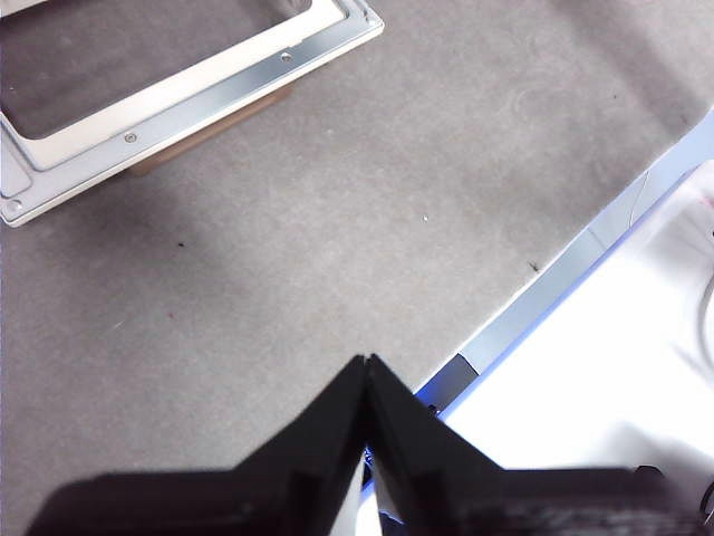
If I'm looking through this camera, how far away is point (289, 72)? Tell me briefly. Point (289, 72) has a depth from the camera of 35.7 cm.
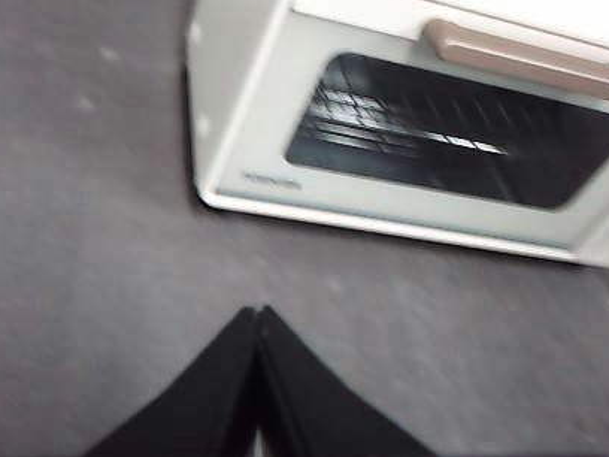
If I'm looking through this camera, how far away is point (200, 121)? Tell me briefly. Point (200, 121) has a depth from the camera of 46.1 cm.
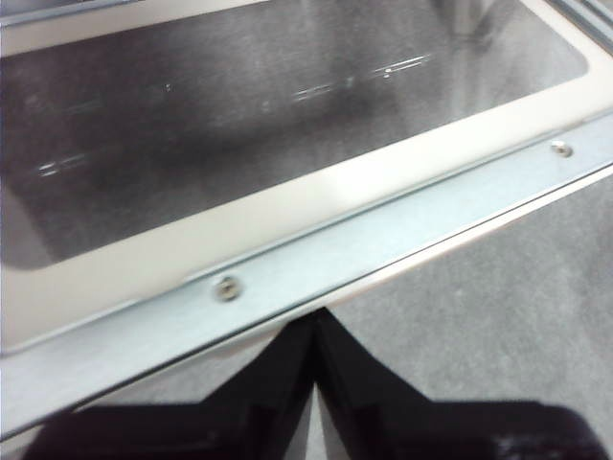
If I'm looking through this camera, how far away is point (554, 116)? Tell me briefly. Point (554, 116) has a depth from the camera of 15.6 cm.
